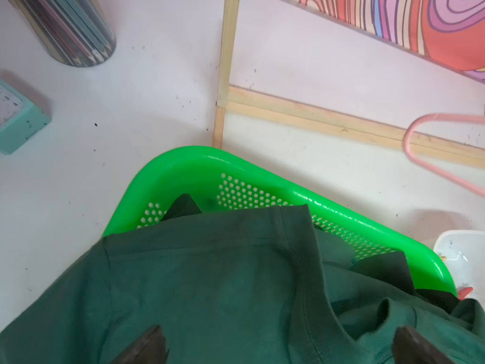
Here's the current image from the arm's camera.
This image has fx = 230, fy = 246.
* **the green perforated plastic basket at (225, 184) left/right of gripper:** Left
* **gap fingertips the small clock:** 34.5 cm
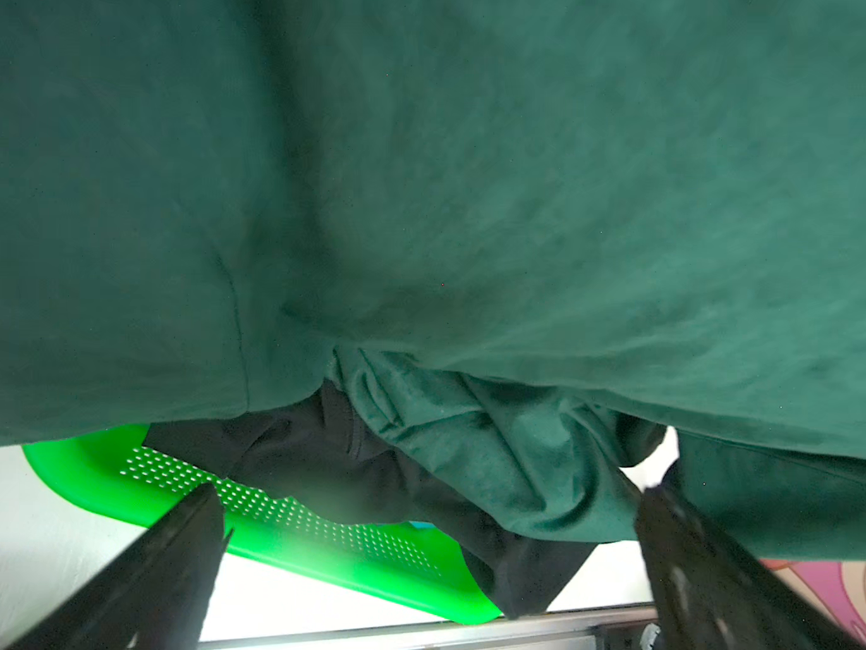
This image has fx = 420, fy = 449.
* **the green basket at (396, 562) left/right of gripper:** Left
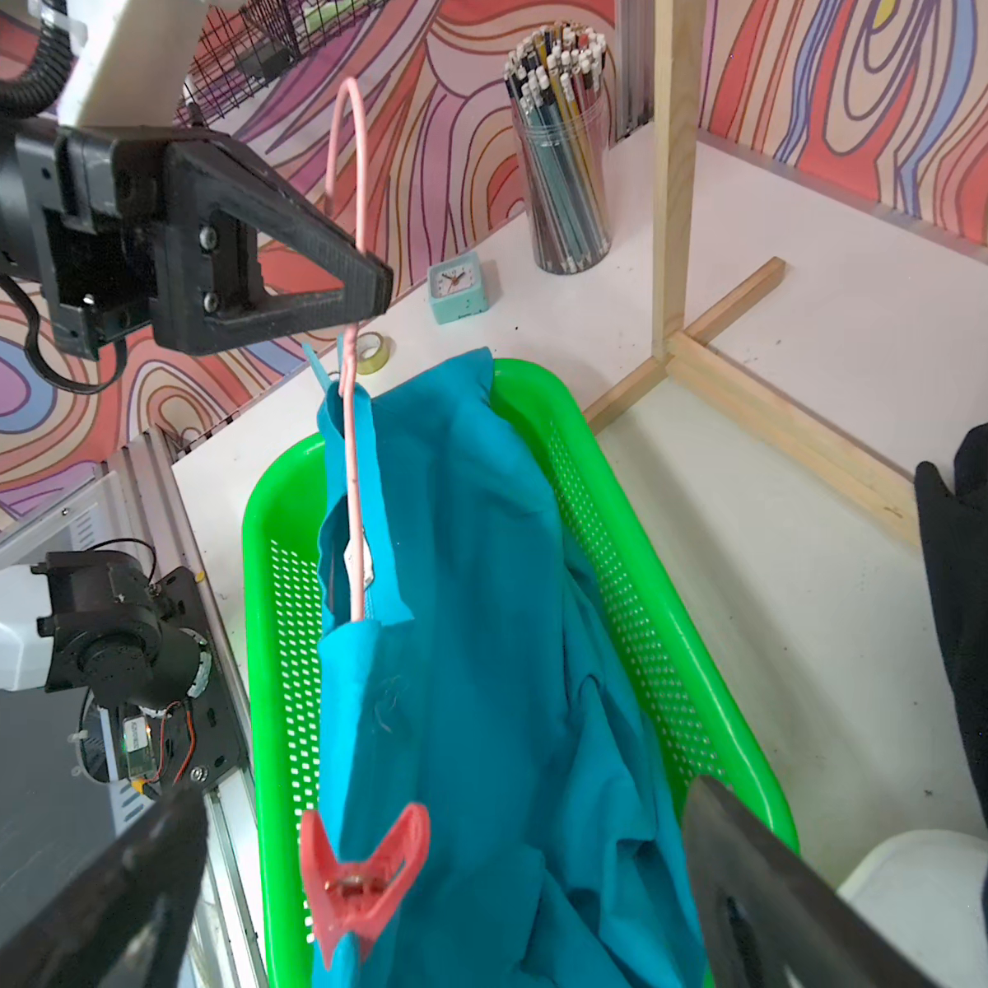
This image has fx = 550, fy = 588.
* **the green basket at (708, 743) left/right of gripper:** Right
